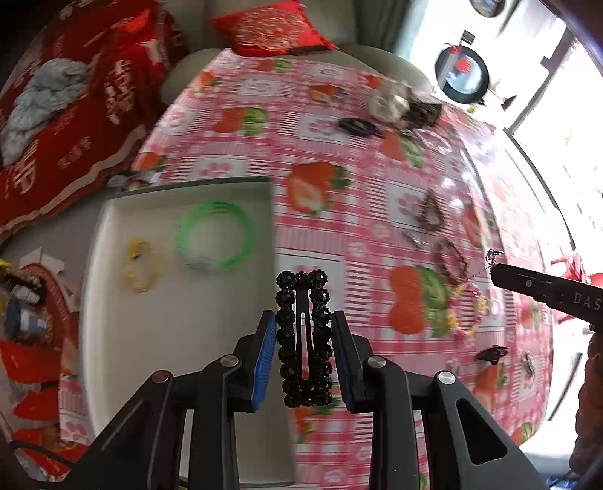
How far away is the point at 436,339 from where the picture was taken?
217mm

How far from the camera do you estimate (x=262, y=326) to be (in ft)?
0.346

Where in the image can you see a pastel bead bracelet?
[469, 309]

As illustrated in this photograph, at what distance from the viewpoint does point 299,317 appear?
0.121 meters

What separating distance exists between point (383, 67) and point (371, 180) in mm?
738

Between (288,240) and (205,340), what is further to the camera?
(288,240)

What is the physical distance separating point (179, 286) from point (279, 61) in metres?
0.544

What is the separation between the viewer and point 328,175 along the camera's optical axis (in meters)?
0.279

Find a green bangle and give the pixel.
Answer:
(213, 236)

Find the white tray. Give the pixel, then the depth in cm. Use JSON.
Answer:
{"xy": [151, 339], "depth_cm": 18.2}

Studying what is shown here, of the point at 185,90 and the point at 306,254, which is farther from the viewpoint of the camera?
the point at 185,90

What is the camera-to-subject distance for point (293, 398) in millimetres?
112

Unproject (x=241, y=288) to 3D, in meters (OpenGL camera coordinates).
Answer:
(-0.059, -0.029, -0.213)

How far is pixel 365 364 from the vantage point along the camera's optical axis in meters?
0.078

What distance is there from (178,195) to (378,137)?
0.997 ft

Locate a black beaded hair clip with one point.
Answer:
(303,339)

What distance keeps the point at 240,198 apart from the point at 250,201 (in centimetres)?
1.2

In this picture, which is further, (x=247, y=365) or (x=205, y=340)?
(x=205, y=340)

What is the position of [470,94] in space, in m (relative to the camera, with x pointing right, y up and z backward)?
(1.191, 1.172, -1.023)

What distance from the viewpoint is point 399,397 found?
0.059 metres

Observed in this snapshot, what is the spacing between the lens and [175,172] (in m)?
0.263
